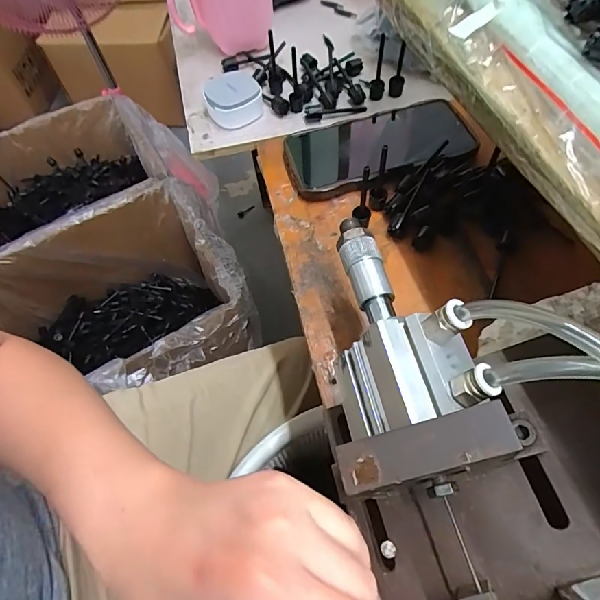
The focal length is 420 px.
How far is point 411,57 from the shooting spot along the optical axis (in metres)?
0.441

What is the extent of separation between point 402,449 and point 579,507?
10.2cm

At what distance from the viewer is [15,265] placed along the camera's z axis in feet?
2.299

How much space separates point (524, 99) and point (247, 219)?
1.131 meters

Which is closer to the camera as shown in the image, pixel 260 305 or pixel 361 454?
pixel 361 454

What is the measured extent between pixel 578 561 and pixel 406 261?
0.685ft

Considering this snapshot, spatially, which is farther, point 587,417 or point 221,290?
point 221,290

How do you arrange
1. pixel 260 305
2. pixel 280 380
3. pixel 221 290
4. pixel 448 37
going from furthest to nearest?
1. pixel 260 305
2. pixel 221 290
3. pixel 280 380
4. pixel 448 37

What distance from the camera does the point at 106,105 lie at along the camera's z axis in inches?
34.41

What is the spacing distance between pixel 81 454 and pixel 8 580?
0.139 m

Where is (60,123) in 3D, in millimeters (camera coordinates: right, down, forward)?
(-531, -390, 912)

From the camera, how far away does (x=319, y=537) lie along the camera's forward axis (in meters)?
0.163

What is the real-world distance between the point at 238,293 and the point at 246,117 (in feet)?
0.885

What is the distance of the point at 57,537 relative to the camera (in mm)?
335

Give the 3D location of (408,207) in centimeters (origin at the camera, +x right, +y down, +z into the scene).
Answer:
(8.7, -7.5, 33.7)

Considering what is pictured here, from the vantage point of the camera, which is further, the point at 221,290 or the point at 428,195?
the point at 221,290

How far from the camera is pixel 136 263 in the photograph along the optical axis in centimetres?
84.6

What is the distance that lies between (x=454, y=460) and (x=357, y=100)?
1.240 feet

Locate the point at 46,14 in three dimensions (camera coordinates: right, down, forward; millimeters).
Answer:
(-494, -558, 802)

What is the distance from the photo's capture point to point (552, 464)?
0.211 meters

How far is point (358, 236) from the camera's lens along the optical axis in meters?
0.255

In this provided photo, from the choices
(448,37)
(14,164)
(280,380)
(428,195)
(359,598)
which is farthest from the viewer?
(14,164)

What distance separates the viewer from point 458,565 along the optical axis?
0.205m
